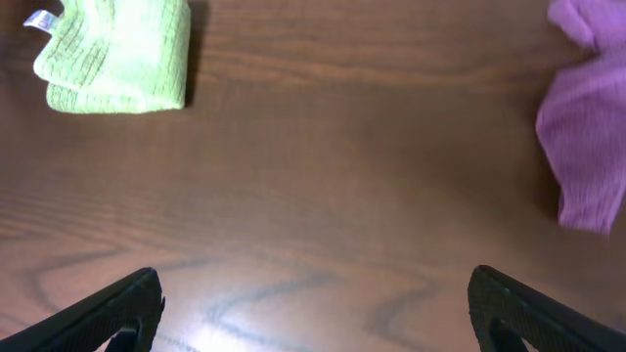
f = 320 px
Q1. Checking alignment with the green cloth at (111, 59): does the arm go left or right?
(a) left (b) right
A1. (a) left

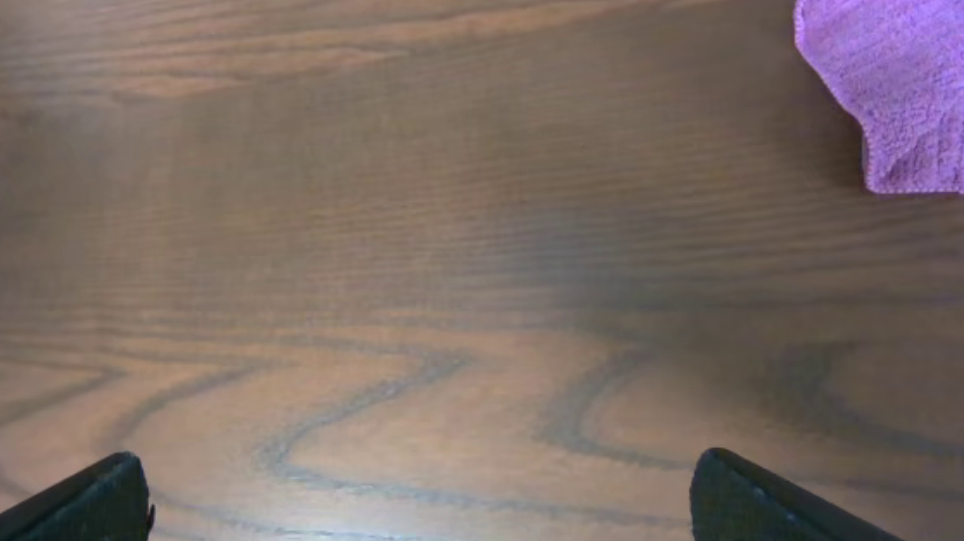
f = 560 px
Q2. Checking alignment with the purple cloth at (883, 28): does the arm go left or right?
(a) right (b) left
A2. (a) right

